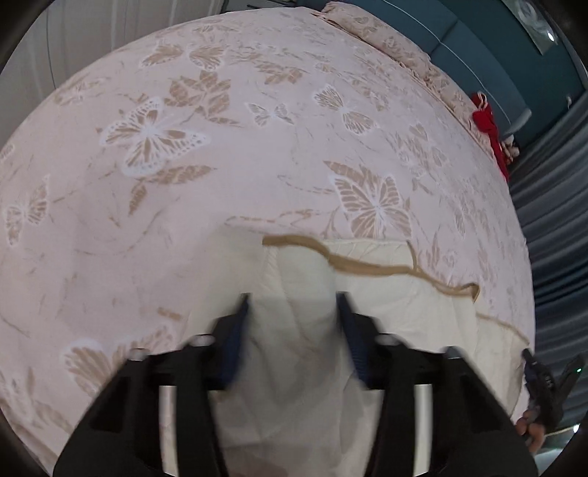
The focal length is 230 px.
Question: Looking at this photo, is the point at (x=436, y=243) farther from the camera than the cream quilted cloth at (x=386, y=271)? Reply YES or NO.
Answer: YES

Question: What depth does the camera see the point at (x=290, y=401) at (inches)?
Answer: 5.3in

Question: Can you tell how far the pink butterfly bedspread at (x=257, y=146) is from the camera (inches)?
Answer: 9.0in

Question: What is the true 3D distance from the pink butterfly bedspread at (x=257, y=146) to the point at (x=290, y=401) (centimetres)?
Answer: 24.1cm

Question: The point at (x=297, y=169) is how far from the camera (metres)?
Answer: 0.240m

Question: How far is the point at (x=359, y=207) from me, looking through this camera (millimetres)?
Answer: 259mm

